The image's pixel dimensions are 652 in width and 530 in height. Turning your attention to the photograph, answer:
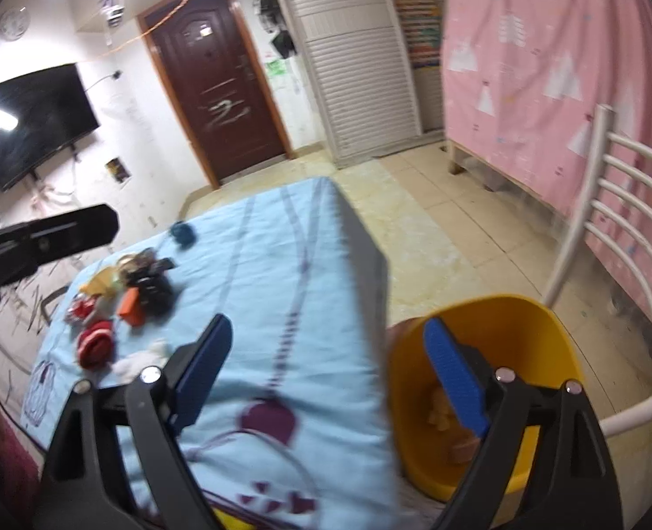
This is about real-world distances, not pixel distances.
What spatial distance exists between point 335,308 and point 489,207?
144.2 centimetres

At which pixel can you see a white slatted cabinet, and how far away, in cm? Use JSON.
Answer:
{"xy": [358, 73], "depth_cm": 154.5}

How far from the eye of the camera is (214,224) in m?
0.347

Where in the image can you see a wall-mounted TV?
(30, 121)

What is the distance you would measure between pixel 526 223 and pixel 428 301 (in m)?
0.722

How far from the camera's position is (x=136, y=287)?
261 mm

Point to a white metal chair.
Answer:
(610, 219)

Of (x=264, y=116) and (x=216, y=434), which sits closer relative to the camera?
(x=216, y=434)

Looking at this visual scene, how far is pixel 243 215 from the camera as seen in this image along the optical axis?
34.0cm

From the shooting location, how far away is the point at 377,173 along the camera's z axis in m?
1.833

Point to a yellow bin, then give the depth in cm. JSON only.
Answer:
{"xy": [544, 338], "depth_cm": 24.4}

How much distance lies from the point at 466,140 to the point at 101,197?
2181 mm

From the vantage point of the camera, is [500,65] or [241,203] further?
[500,65]

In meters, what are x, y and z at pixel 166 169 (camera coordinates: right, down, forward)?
(-1.515, -0.882, 2.138)

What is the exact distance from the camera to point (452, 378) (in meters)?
0.080

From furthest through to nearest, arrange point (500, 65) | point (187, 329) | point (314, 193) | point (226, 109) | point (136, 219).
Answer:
point (226, 109) → point (136, 219) → point (500, 65) → point (314, 193) → point (187, 329)

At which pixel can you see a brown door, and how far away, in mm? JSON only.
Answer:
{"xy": [220, 90], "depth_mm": 1961}

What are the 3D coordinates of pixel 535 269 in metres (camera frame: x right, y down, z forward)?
(0.917, 0.035, 0.938)

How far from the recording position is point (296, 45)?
4.443 feet

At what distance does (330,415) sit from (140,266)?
0.828 ft

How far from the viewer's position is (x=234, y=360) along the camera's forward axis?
0.629 feet

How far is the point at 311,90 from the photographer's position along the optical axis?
63.72 inches
